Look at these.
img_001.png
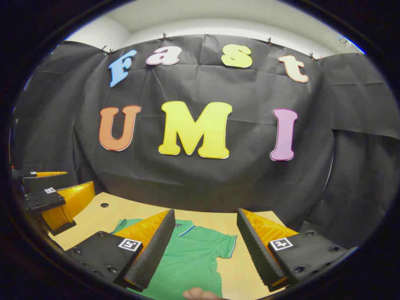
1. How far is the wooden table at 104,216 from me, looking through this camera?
0.460 metres
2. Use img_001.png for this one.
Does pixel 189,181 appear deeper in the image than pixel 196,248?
yes
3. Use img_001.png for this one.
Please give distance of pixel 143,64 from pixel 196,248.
1.157 metres
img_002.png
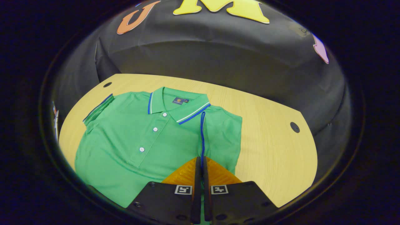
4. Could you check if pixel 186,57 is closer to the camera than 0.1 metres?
no
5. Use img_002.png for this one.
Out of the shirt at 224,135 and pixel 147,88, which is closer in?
the shirt at 224,135
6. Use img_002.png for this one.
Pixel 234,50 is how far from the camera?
0.259 metres
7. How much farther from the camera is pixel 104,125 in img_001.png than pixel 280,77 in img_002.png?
0.397 metres
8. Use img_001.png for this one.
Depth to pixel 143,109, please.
0.677 metres
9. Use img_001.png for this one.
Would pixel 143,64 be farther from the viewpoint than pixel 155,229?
yes
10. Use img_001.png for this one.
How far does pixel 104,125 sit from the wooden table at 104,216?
0.599 metres
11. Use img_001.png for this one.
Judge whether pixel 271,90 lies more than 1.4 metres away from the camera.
no
